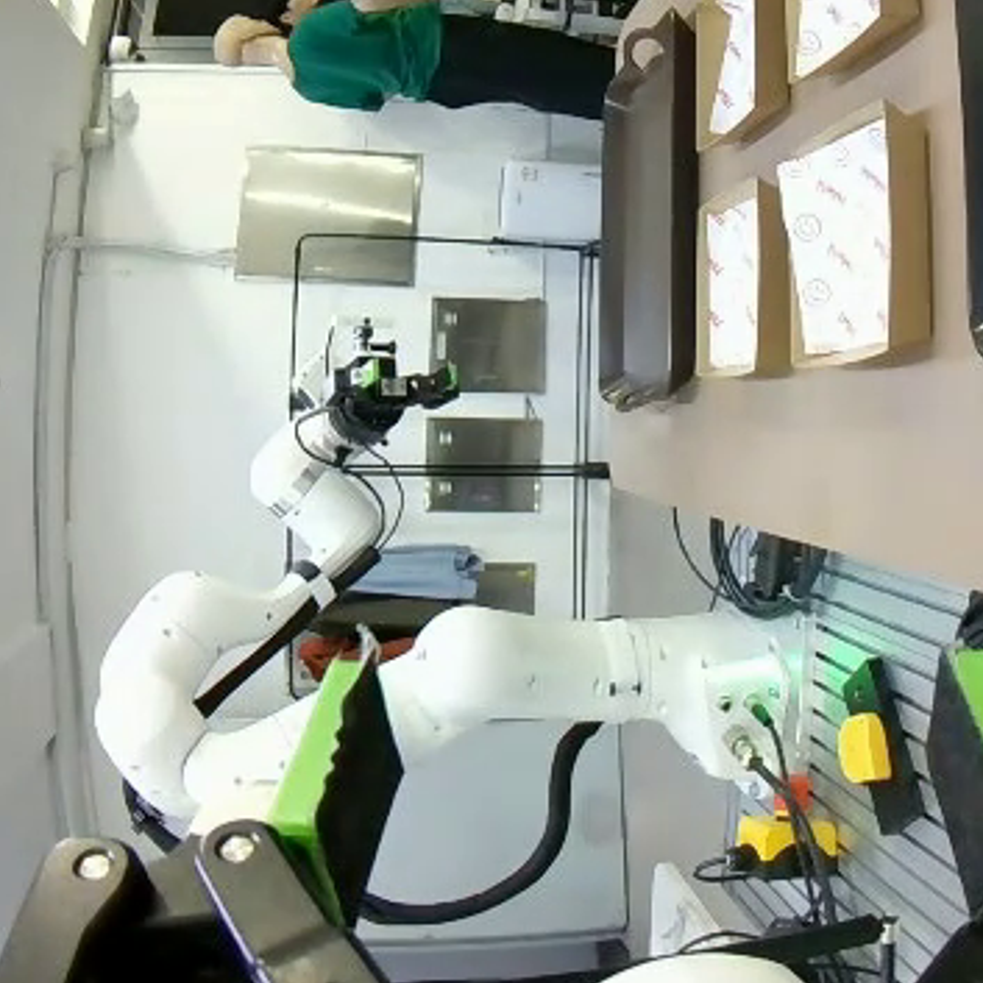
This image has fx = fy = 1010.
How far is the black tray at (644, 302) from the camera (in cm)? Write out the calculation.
Physical size ≈ 40.8 cm
Edge pixels: (646, 402), (652, 27)
Apparent size = √((652 − 646)² + (402 − 27)²) = 375 px
Distance from the camera = focal length × physical size ÷ apparent size = 1010 × 40.8 ÷ 375 = 109.9 cm
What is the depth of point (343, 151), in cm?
421.9
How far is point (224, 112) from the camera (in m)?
4.098
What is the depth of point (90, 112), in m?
3.837
